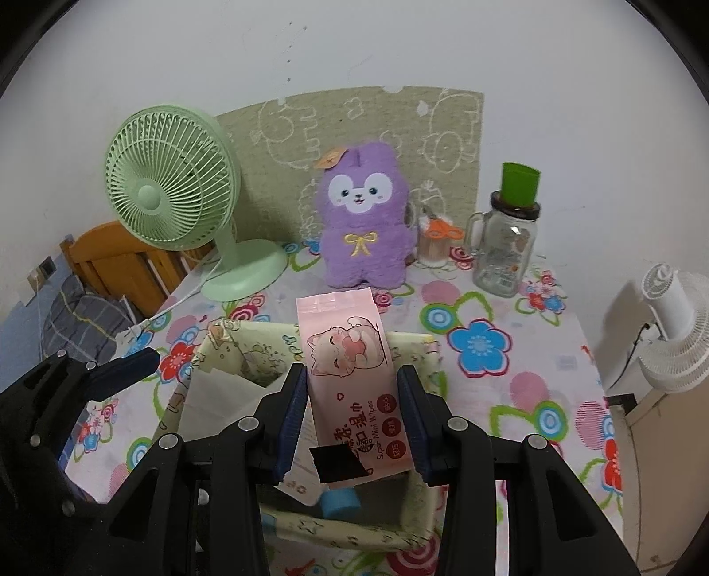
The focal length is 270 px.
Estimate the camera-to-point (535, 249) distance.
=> 17.4 in
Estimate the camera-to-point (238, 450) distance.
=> 2.6 in
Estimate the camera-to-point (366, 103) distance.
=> 13.5 in
